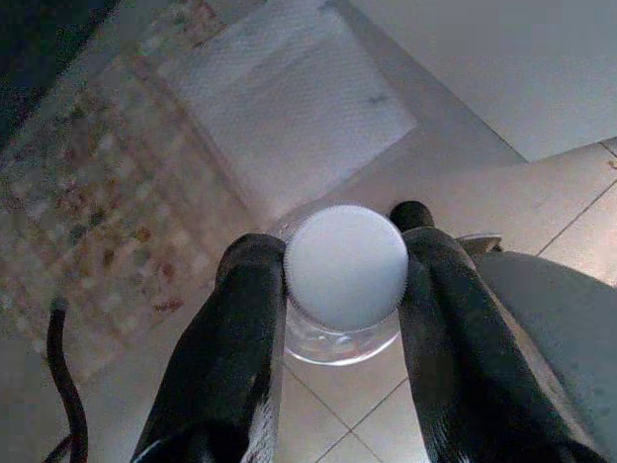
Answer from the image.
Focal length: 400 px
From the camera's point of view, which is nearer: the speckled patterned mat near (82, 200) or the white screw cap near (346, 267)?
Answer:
the white screw cap
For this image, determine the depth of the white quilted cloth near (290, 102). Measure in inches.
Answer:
24.3 inches
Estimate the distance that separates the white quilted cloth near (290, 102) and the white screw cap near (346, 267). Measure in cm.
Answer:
57.0 centimetres
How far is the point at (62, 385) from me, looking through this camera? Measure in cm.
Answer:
63.8 centimetres
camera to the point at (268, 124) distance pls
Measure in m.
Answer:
0.625 metres
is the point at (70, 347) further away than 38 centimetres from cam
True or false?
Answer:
true
